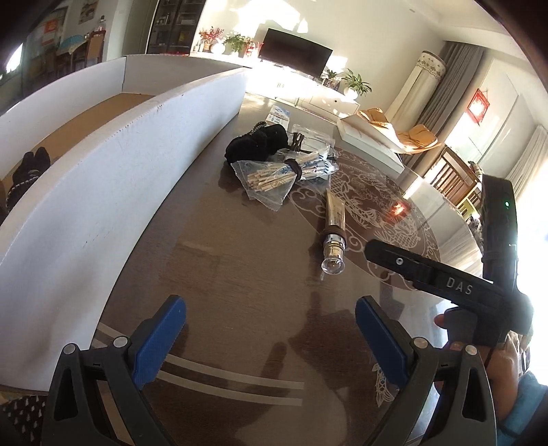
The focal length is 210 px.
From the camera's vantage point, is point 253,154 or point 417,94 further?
point 417,94

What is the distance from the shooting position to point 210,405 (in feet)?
0.319

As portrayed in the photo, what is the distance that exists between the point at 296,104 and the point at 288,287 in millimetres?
2971

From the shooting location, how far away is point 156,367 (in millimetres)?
67

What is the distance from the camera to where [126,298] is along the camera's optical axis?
0.119m

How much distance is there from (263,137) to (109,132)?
197 mm

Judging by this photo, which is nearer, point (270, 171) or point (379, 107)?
point (270, 171)

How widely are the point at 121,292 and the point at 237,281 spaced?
9.0 cm

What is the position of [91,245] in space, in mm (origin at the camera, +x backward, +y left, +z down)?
(-83, 95, 4)

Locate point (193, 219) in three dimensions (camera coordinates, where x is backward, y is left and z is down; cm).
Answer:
(-17.9, 6.7, -1.6)

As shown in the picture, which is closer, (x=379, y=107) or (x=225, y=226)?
(x=225, y=226)

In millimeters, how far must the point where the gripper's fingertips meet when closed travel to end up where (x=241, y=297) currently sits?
30

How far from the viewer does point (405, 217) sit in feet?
1.081

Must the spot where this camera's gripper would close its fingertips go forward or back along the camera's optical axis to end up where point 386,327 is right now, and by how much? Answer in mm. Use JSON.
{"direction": "back", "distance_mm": 53}

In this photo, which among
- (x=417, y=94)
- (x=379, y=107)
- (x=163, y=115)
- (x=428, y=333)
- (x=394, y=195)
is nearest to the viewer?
(x=163, y=115)

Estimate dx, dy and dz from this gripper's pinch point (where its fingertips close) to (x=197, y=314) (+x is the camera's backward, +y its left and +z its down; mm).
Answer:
(-3, 49, 18)

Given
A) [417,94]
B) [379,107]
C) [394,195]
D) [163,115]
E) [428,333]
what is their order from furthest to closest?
[379,107], [417,94], [394,195], [428,333], [163,115]

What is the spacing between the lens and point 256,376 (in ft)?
0.391

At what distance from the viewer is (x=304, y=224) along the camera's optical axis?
22.2cm

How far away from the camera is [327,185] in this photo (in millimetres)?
280

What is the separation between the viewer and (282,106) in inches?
18.92

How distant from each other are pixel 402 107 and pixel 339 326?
316.0 cm

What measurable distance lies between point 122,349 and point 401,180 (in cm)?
59.3

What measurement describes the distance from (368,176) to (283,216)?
0.259 metres

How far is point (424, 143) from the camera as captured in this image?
163.0 centimetres

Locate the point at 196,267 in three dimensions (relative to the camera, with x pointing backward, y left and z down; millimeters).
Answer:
(-154, 56, 23)

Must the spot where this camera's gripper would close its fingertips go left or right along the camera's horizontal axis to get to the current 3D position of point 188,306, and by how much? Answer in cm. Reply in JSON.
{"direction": "left", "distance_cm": 5.6}
